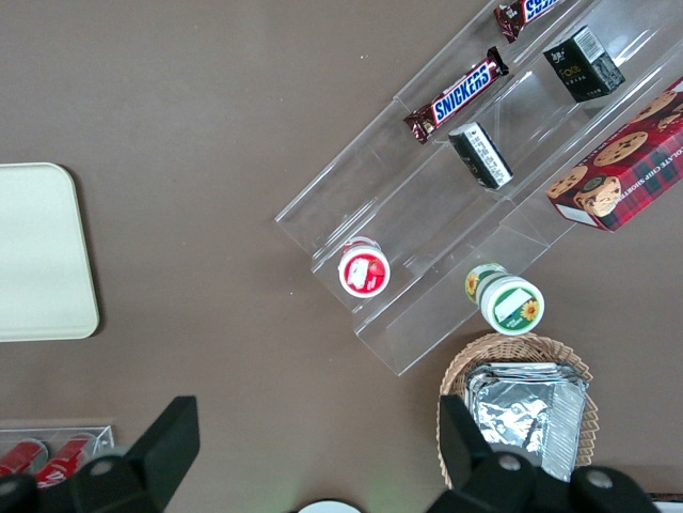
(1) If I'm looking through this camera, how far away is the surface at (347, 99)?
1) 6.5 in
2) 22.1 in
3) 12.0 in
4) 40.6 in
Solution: 2
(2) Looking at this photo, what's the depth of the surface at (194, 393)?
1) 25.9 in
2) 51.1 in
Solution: 1
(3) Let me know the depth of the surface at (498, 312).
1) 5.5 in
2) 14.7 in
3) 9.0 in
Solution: 2
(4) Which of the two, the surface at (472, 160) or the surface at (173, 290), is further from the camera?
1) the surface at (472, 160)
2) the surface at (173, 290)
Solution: 2
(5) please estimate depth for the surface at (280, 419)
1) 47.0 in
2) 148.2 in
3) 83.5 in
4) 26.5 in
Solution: 4
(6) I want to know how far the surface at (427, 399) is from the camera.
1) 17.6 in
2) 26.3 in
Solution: 2
